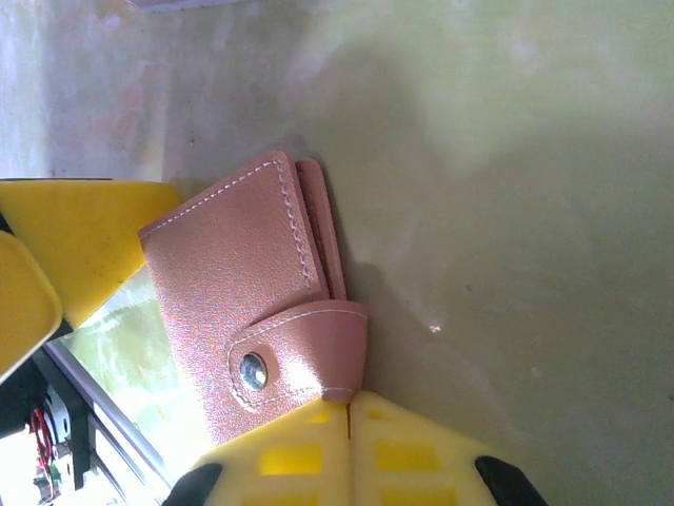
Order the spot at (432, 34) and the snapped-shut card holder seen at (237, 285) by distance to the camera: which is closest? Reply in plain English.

The spot at (432, 34) is the nearer one.

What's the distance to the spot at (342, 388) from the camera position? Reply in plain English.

Looks like 90 mm.

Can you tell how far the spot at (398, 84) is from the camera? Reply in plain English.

Roughly 87 mm.

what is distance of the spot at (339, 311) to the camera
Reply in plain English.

Somewhere near 92 mm.

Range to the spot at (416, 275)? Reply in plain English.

It's about 89 mm away.

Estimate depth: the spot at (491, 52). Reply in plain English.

73 mm.

